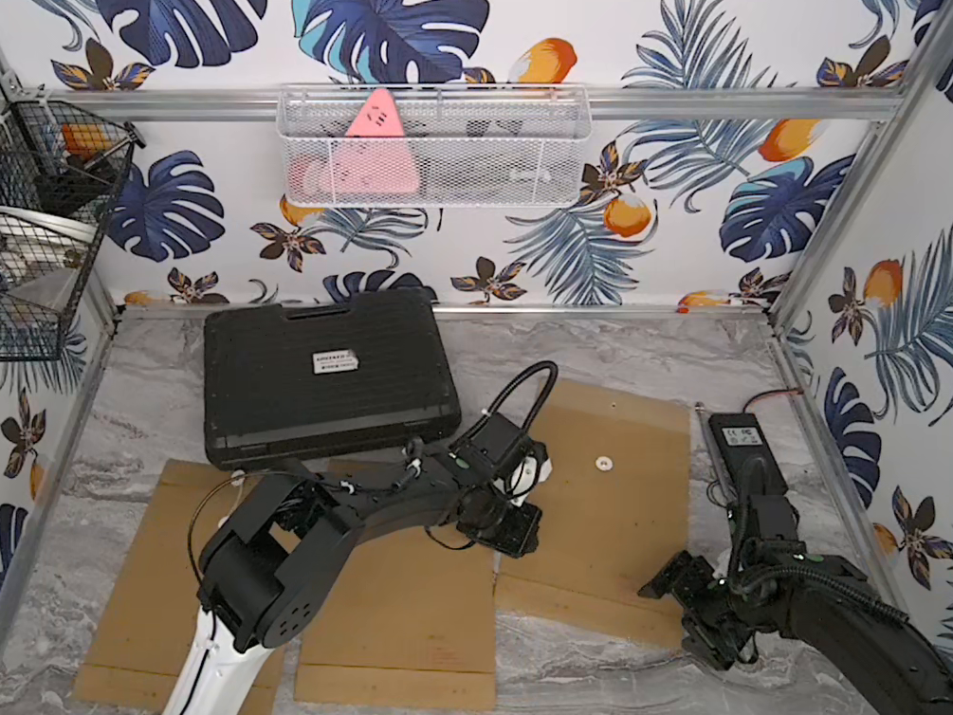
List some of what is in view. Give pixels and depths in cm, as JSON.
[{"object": "pink triangular power strip", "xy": [374, 156], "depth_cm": 93.1}, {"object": "black power adapter brick", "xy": [743, 439], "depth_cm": 104.4}]
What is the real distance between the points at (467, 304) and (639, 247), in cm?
30.8
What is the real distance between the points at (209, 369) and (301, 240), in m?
0.271
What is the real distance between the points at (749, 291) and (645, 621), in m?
0.677
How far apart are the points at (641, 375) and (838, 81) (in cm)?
48.4
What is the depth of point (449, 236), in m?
1.162
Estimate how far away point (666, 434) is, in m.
1.084
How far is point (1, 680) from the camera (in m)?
0.858
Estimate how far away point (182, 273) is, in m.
1.234
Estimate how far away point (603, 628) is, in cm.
90.0
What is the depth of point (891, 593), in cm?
97.0
